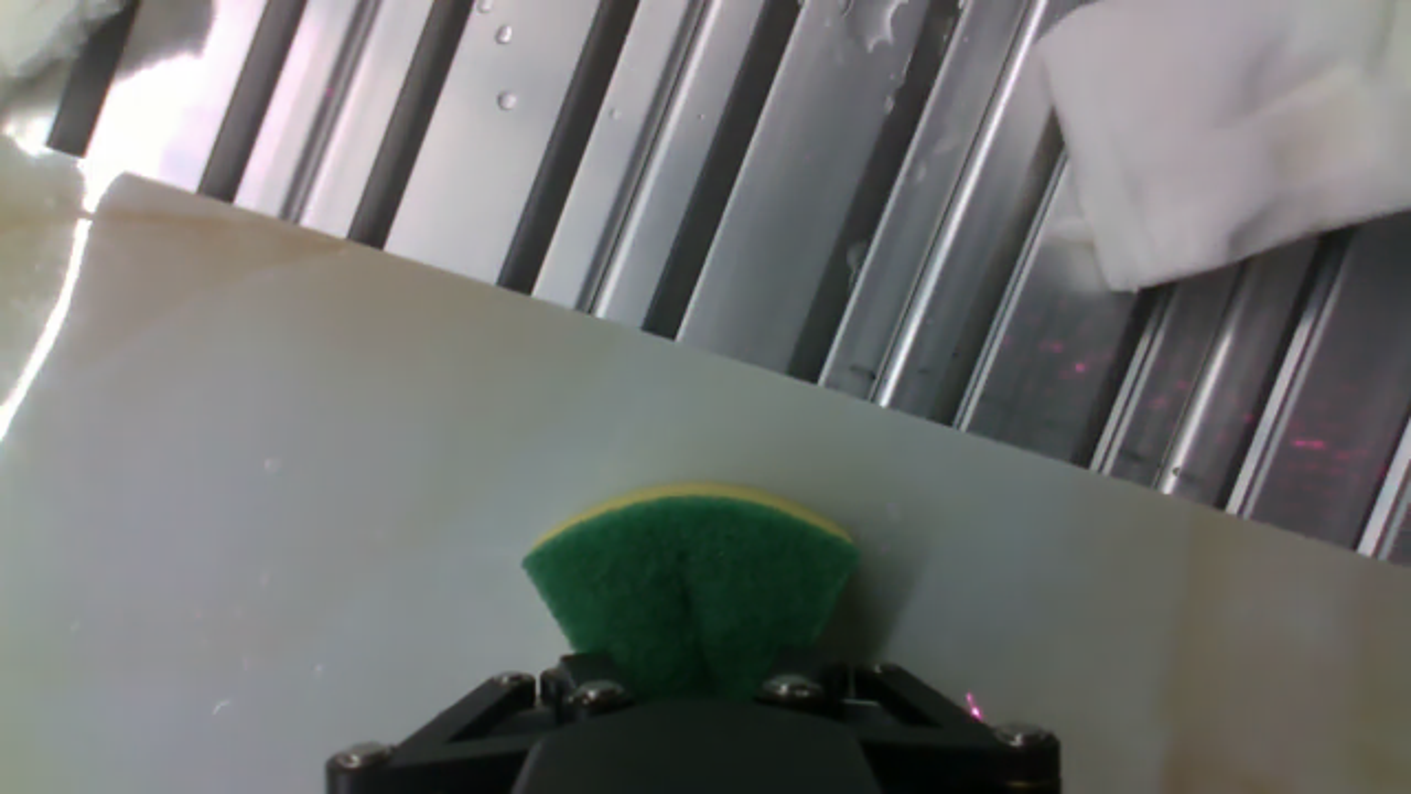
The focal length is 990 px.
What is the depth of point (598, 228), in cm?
26.2
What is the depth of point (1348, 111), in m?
0.24
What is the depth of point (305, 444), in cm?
26.0
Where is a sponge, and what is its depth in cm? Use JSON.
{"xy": [688, 576], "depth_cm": 17.9}
